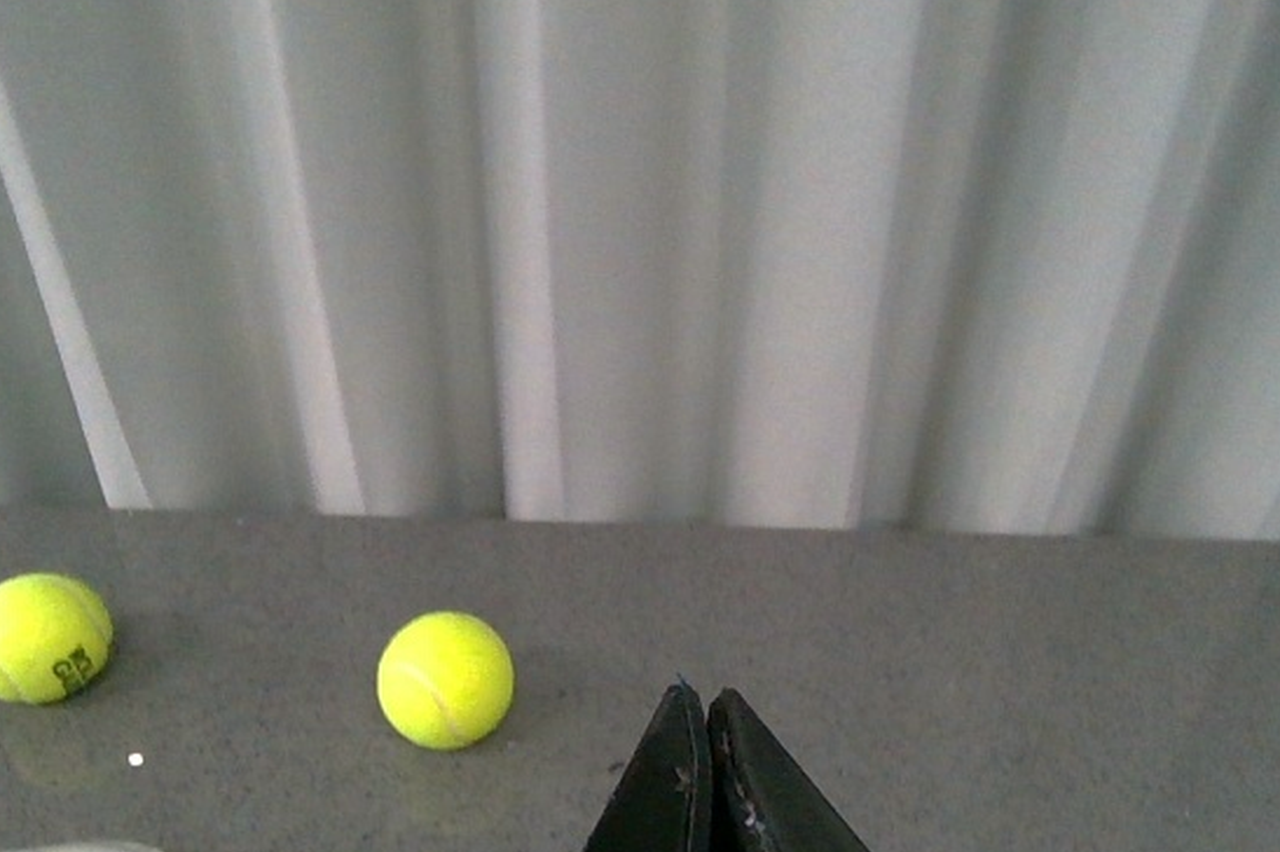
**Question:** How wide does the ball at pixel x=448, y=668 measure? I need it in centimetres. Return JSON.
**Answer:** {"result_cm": 6.6}

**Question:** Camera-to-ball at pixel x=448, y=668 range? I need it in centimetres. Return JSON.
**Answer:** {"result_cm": 44.7}

